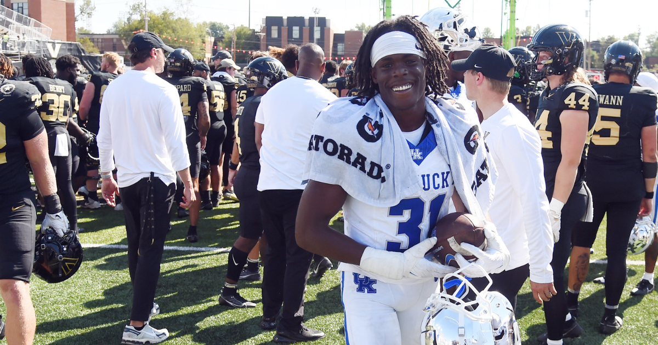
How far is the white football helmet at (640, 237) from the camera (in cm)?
504.7
